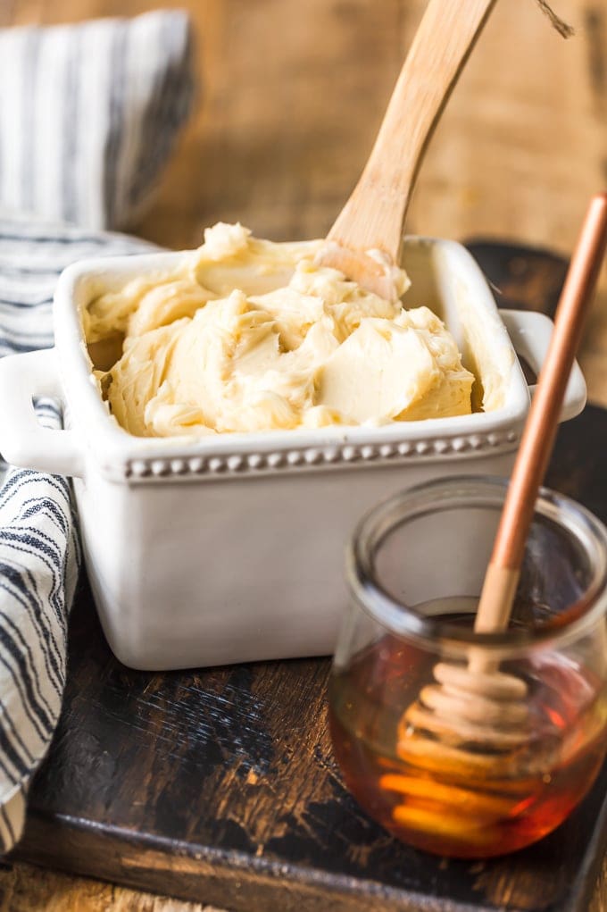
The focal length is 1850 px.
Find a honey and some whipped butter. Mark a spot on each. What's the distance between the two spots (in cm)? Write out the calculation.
Honey: at (469, 776), depth: about 40.5 cm
Whipped butter: at (267, 347), depth: about 47.9 cm
Gap in the image plane: about 10.8 cm
Depth gap = 47.9 - 40.5 = 7.4 cm
Straight-line distance = sqrt(gap in the image plane^2 + depth gap^2) = sqrt(10.8^2 + 7.4^2) = 13.1 cm
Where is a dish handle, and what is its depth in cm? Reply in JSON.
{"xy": [536, 351], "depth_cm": 50.6}
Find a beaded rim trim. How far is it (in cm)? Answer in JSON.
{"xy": [312, 457], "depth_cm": 43.9}
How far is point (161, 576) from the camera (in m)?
0.453
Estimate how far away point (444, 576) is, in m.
0.466
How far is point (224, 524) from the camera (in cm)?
44.7
